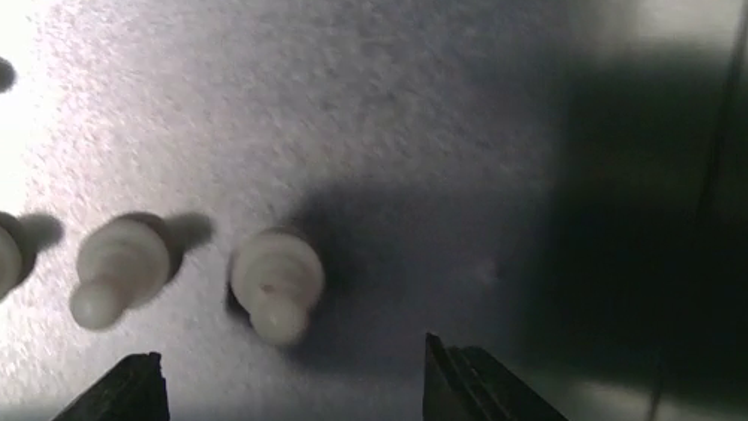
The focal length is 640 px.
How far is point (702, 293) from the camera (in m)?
0.12
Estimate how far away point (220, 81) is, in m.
0.11
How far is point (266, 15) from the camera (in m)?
0.11
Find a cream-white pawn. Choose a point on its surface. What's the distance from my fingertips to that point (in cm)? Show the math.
Where the fingertips would meet: pixel (309, 387), depth ~ 9.5 cm
Cream-white pawn: pixel (129, 251), depth ~ 11.3 cm
Ahead = object depth - fingertip depth = 11.3 - 9.5 = 1.8 cm
Right of the fingertips ~ -3.1 cm
Down from the fingertips ~ -1.8 cm
Distance = sqrt(ahead**2 + right**2 + down**2) = sqrt(1.8**2 + (-3.1)**2 + (-1.8)**2) = 4.0 cm
